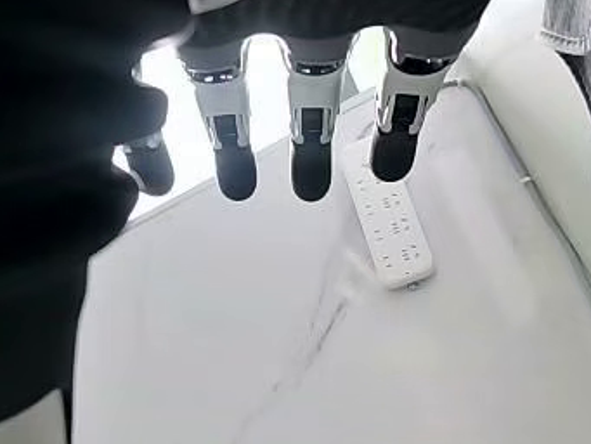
How much extra distance from the camera does pixel (456, 328) have compared with pixel (97, 146), in metres? Leave out the unit.
0.626

Am I right that pixel (531, 425) is closer to the camera than pixel (262, 337), or not? Return a boolean.
True

distance from camera to pixel (269, 316), in metres? Leave out the unit.
0.790

Where along the depth axis is pixel (298, 356), counting from the camera, in metres? Leave out the unit.
0.753

Please tell me the depth of pixel (84, 255) as seen from the camera. (in metres) Leave out the unit.
0.061

